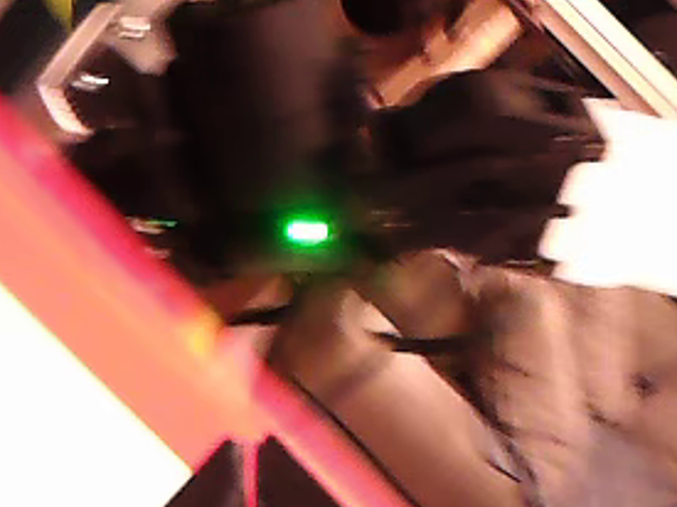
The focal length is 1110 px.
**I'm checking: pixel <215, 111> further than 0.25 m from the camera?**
Yes

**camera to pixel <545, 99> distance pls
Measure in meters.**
Approximately 0.414 m.

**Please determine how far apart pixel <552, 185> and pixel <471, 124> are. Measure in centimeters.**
~3.8 cm

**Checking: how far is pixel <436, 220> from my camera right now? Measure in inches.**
I'd estimate 16.3 in.

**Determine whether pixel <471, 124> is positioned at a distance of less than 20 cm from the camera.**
No

